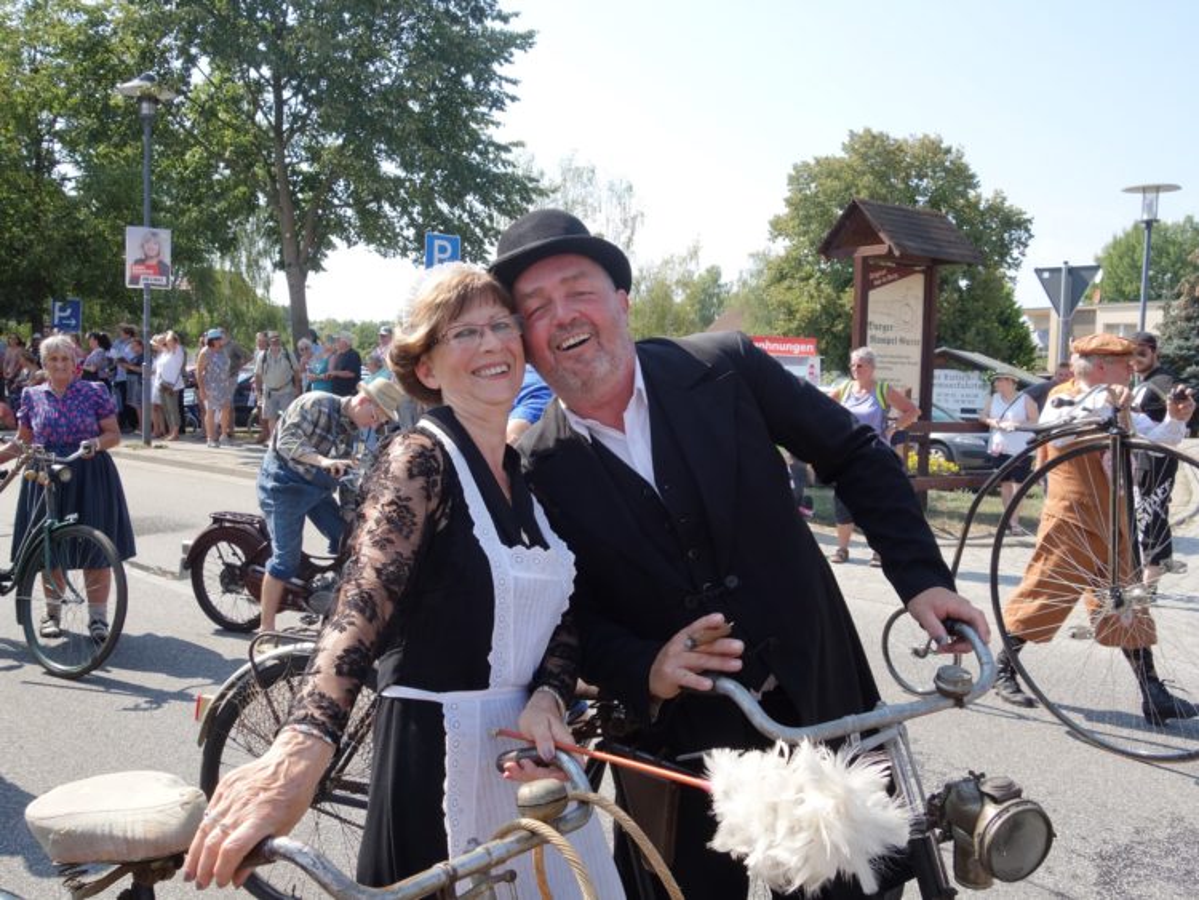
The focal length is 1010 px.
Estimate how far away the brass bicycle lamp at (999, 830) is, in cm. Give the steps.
Edge pixels: (971, 771), (1016, 882)
Physical size: about 18.9 cm
Apparent size = sqrt((1016 - 971)^2 + (882 - 771)^2) = 120 px
Distance from the camera = focal length * physical size / apparent size = 1010 * 18.9 / 120 = 159.1 cm
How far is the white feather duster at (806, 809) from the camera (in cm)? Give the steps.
Edge pixels: (714, 818), (910, 818)
Physical size: about 27.8 cm
Apparent size = 910 - 714 = 196 px
Distance from the camera = focal length * physical size / apparent size = 1010 * 27.8 / 196 = 143.3 cm
